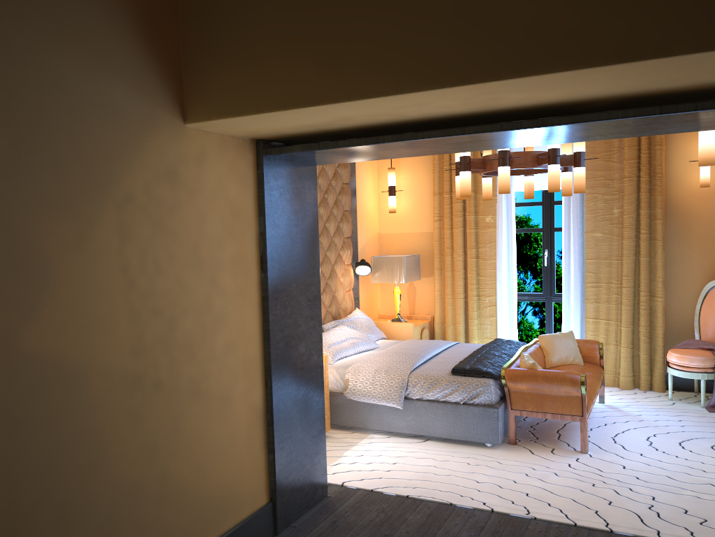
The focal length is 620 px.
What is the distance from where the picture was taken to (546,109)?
9.01ft

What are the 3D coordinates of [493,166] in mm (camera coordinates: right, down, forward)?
(1066, -905, 4858)

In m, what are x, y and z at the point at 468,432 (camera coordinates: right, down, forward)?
(0.86, 1.17, 4.81)

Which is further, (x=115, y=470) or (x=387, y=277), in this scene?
(x=387, y=277)

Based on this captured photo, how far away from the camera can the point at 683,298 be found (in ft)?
20.6

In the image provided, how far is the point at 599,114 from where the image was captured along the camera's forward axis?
258cm

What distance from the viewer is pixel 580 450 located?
15.1 feet

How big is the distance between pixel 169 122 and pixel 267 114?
0.46 meters

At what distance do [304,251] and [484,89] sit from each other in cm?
169

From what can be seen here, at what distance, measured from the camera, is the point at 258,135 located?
320cm

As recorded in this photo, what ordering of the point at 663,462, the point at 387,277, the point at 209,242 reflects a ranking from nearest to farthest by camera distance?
the point at 209,242, the point at 663,462, the point at 387,277

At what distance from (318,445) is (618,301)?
3986 mm

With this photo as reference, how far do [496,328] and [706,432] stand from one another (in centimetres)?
247

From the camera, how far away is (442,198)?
7162 millimetres

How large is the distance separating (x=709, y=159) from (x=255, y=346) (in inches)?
102

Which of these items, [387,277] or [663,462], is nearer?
[663,462]

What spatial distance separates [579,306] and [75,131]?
5.51 m

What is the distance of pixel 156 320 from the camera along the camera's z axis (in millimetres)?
2692

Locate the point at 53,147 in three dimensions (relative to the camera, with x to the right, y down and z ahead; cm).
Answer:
(-110, -48, 223)

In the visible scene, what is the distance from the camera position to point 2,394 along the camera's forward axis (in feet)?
6.78

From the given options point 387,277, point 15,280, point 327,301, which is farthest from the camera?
point 387,277

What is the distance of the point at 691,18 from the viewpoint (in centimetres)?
193
